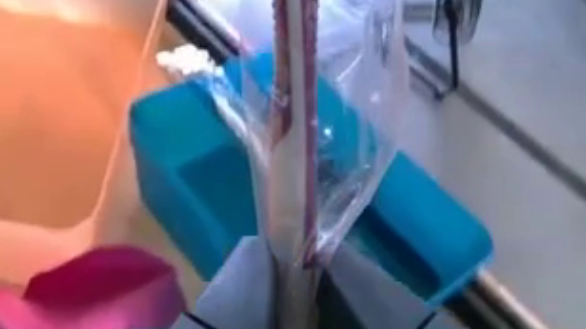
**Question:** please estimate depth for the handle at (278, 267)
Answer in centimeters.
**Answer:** 9.2 centimeters

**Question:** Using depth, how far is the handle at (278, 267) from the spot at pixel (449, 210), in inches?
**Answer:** 11.0 inches

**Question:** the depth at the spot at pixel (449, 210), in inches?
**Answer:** 14.0 inches

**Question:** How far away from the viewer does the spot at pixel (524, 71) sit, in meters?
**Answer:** 2.122 meters

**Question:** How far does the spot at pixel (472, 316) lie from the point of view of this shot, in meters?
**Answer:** 0.369 meters

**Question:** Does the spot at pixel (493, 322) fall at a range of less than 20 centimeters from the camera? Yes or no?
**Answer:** No

